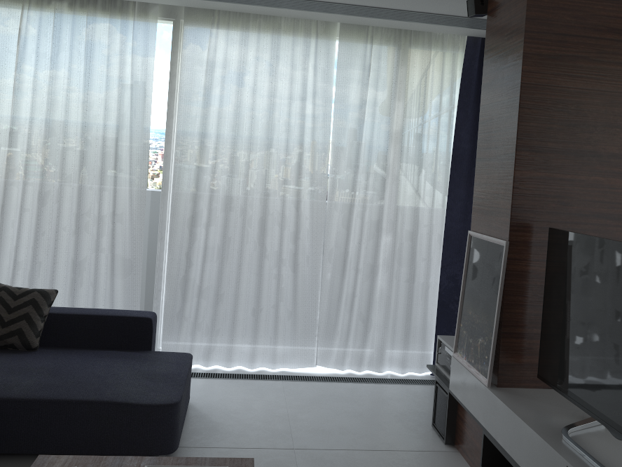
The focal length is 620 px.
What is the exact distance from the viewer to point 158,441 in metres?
3.12

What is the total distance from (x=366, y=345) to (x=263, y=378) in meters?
0.81

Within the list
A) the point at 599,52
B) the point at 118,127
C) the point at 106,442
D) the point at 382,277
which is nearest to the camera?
the point at 599,52

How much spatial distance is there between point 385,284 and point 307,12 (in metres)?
2.04

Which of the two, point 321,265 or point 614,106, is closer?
point 614,106

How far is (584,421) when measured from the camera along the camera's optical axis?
2.61 metres

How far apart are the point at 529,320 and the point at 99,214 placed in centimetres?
296

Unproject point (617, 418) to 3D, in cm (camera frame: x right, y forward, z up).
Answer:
(113, 232, -68)

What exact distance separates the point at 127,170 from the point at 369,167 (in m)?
1.75

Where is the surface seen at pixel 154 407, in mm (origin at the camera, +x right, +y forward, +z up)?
(-758, 3099, -839)

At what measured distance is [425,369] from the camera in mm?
4776

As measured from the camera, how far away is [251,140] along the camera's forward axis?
4413 mm

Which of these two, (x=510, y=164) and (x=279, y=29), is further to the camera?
(x=279, y=29)

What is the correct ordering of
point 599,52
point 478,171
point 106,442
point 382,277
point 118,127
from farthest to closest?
point 382,277 > point 118,127 > point 478,171 > point 106,442 > point 599,52

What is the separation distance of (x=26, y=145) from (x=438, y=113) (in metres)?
2.95

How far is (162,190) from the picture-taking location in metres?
4.53

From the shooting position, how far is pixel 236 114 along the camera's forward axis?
14.3 feet

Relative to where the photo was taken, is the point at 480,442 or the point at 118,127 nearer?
the point at 480,442

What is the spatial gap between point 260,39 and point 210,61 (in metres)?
0.40

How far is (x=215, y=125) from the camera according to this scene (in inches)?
173

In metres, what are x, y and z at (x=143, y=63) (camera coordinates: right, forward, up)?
(-1.19, 4.34, 1.21)

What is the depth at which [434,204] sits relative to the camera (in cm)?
463

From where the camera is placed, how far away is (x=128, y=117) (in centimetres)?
439
